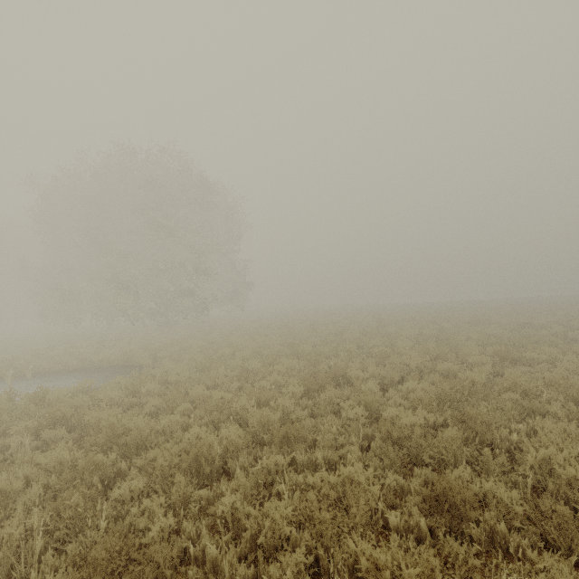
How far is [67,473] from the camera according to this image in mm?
4527

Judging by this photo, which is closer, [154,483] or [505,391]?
[154,483]

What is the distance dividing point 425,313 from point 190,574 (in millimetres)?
28148

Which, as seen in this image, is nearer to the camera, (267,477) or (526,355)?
(267,477)

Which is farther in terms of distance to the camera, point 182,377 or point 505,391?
point 182,377

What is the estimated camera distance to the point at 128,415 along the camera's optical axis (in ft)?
23.0

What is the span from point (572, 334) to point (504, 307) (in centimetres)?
1821

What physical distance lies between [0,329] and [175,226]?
106 feet

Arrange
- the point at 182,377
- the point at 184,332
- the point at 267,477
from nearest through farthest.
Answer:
1. the point at 267,477
2. the point at 182,377
3. the point at 184,332

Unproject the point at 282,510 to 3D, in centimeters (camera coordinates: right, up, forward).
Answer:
(-8, -274, 358)

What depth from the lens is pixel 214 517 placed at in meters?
3.87

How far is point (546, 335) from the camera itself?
13.8 meters

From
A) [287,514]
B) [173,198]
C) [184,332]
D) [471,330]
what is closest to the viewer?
[287,514]

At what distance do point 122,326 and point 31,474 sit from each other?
31.0m

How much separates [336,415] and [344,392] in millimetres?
943

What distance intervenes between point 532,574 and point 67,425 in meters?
8.84

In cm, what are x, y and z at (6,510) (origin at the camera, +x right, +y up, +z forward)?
(-410, -321, 420)

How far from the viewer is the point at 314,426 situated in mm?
6547

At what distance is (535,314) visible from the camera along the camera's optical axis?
69.5 feet

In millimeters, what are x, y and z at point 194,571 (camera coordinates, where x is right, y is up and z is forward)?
(-1045, -3114, 3199)

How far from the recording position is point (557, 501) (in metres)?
3.80

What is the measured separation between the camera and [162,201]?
24.8 m
